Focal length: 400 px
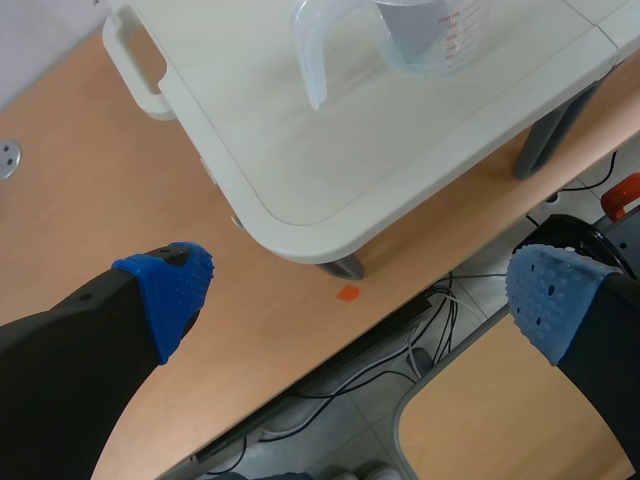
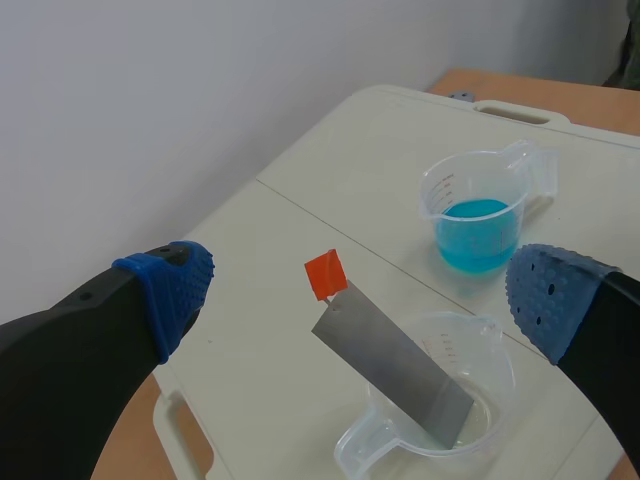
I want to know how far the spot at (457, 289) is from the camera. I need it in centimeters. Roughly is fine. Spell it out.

thirty-eight centimetres

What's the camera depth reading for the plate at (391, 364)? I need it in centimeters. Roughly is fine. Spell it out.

twenty-eight centimetres

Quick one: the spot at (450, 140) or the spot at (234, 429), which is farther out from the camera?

the spot at (450, 140)

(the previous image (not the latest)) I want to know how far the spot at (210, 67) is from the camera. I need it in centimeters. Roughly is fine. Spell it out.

thirty-two centimetres

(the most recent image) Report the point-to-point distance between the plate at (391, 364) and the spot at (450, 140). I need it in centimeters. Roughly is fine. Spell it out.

thirty-six centimetres

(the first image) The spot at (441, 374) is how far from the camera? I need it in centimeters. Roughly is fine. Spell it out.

forty-three centimetres

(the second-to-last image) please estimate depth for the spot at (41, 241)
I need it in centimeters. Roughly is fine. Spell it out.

sixty-three centimetres

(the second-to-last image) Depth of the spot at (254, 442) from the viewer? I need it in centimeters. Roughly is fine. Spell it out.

one hundred nineteen centimetres

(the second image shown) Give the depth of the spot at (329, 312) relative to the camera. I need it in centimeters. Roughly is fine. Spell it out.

twenty-five centimetres

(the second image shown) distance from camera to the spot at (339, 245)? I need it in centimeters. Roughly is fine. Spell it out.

forty-seven centimetres

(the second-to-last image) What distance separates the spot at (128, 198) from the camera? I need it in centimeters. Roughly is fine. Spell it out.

sixty centimetres

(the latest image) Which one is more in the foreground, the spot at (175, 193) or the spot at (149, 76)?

the spot at (149, 76)

